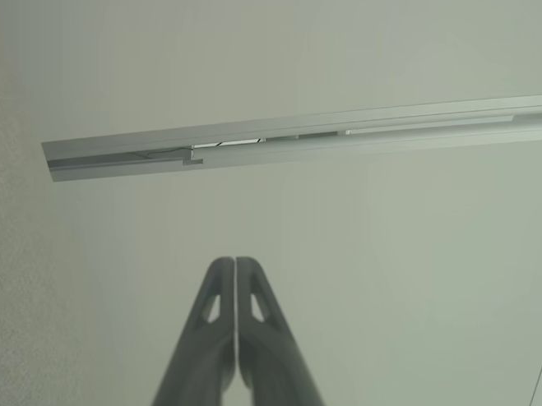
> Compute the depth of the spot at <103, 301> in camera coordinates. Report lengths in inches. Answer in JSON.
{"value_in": 29.7}
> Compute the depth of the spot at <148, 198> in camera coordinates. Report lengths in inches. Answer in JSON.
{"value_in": 27.7}
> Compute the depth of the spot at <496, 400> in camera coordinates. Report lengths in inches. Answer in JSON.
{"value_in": 42.2}
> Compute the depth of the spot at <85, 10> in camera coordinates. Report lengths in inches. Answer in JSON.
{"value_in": 22.9}
